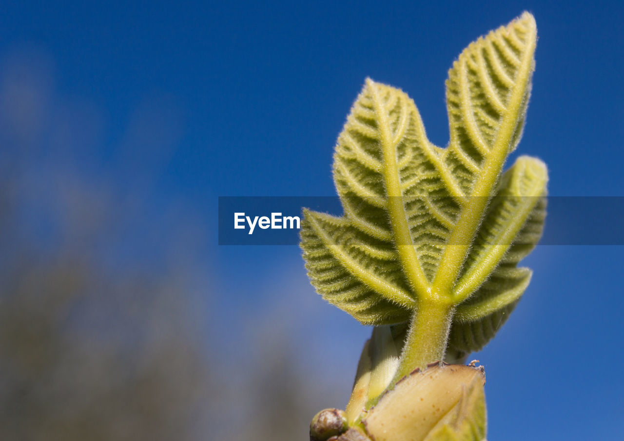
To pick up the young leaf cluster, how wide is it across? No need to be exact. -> 19 millimetres
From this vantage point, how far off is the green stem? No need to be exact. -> 60 millimetres
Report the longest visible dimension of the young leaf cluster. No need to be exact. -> 33 millimetres
